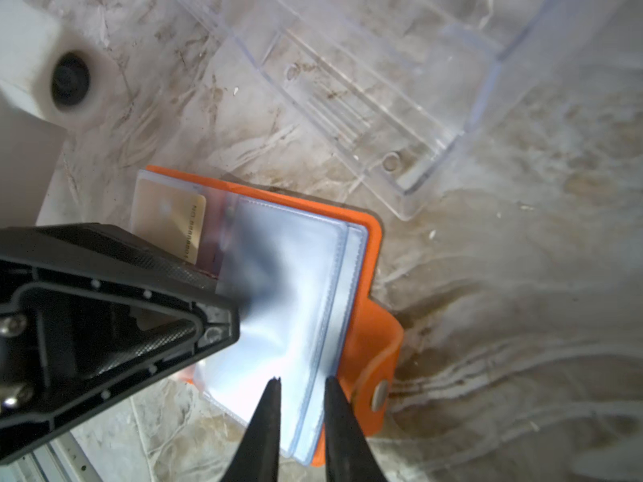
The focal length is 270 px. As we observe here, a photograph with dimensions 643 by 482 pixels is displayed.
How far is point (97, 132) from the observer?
19.2cm

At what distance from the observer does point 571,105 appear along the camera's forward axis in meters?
0.085

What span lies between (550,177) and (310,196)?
0.265 ft

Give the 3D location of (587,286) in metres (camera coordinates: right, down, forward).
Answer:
(0.076, 0.012, 0.083)

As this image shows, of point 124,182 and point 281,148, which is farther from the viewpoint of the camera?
point 124,182

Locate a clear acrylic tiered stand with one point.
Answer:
[382,105]

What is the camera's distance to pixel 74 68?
0.307 ft

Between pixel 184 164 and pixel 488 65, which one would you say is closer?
pixel 488 65

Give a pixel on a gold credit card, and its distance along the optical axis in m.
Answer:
(169, 225), 0.133 m

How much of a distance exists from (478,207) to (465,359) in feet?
0.159

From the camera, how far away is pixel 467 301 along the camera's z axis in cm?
9.5

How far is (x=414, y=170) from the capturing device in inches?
4.01

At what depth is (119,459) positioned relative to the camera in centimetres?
17.8

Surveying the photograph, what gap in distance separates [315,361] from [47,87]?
13.1 centimetres

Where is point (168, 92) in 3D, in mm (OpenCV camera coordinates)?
(-93, -85, 159)

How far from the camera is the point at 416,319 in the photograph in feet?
0.333

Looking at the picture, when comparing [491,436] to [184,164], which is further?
[184,164]

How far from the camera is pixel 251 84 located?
13.3 cm

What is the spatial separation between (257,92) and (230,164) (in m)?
0.036
